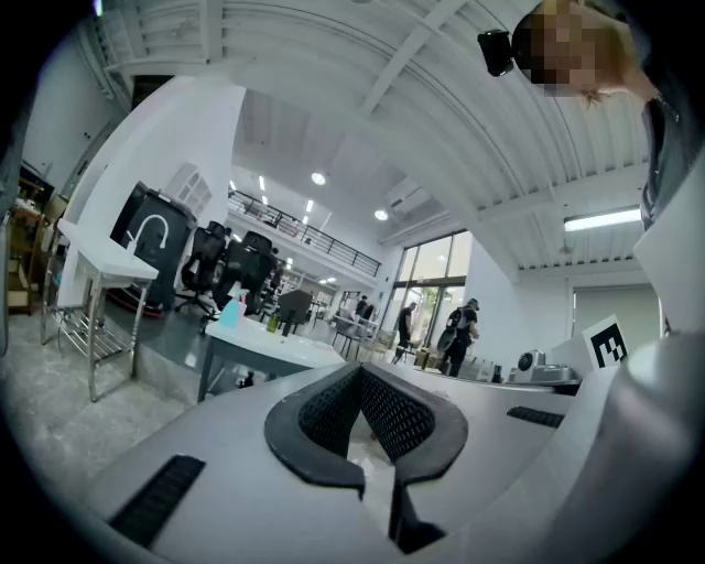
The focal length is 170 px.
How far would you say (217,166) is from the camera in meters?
2.243

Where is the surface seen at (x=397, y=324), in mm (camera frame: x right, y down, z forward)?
(1441, 1529, 5683)

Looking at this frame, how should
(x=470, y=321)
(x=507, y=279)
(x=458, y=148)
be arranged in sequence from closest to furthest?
(x=458, y=148), (x=470, y=321), (x=507, y=279)

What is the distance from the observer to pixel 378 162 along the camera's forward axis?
15.497 ft

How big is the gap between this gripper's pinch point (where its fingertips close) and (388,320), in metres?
6.387

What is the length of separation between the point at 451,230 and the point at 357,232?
399.1cm

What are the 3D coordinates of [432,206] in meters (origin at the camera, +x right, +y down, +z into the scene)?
(2.652, -2.612, 5.234)

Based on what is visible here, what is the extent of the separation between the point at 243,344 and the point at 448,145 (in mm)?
2163

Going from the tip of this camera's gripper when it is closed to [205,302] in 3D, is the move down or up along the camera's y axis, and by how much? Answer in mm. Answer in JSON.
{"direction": "down", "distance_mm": 232}

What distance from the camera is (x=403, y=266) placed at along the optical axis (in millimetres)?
6857

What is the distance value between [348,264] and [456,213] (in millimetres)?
5325

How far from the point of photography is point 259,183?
6147mm

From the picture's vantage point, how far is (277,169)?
5716 mm

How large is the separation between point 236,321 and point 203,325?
132.3 cm

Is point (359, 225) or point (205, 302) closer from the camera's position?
point (205, 302)

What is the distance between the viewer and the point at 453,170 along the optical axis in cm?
142.6

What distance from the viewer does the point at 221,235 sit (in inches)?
61.76

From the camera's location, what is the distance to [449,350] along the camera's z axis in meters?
2.194

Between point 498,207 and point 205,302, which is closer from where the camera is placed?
point 498,207

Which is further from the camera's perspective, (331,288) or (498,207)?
(331,288)

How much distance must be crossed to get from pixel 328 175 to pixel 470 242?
17.883ft

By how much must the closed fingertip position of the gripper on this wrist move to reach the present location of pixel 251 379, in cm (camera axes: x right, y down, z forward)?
(-55.3, 46.0, 60.0)

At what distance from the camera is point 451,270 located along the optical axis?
4.543 m

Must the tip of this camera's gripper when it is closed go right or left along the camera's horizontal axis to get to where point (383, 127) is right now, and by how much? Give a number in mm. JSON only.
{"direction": "right", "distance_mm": 247}

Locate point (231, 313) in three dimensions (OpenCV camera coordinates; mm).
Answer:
(-568, 147, 651)

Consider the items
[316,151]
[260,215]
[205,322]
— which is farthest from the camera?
[260,215]

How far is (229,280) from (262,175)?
717.3 centimetres
